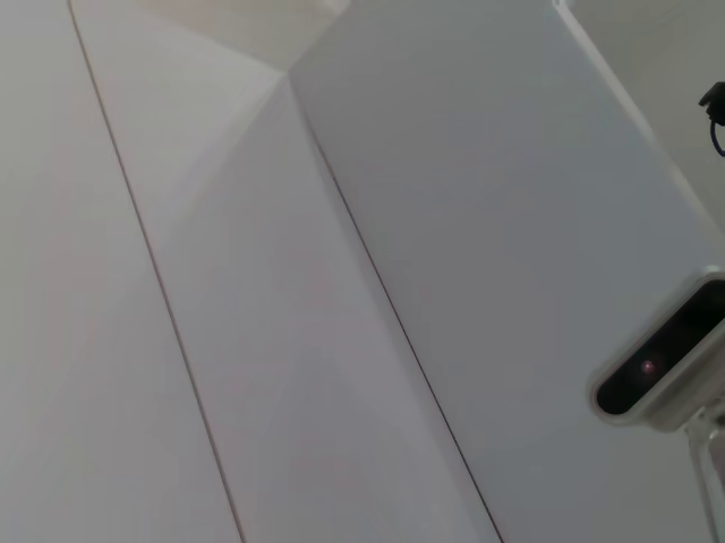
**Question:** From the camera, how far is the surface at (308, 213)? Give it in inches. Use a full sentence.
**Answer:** Along the camera's viewing axis, the surface at (308, 213) is 34 in out.

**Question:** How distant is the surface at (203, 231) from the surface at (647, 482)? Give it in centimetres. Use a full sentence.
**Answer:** The distance separating the surface at (647, 482) and the surface at (203, 231) is roughly 52 cm.

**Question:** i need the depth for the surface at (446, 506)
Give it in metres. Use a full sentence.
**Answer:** The distance between the lens and the surface at (446, 506) is 0.75 m.

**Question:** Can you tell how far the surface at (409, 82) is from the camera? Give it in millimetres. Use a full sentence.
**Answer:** The distance between the lens and the surface at (409, 82) is 889 mm.

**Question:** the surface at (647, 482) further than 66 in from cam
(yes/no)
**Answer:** no

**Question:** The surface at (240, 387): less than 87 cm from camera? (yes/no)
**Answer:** yes

